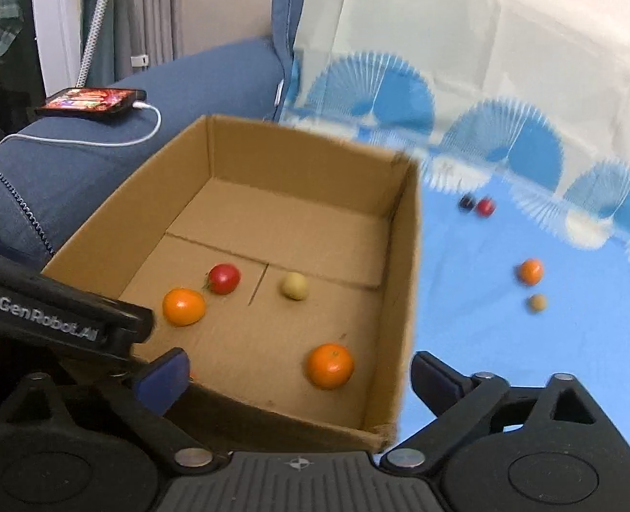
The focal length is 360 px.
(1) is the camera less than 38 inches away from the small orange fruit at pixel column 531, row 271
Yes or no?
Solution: yes
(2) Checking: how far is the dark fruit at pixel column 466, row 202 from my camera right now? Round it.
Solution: 23 inches
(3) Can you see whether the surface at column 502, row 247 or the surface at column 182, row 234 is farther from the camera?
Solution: the surface at column 502, row 247
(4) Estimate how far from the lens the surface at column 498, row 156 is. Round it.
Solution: 26 inches
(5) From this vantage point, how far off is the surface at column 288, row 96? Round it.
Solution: 29 inches
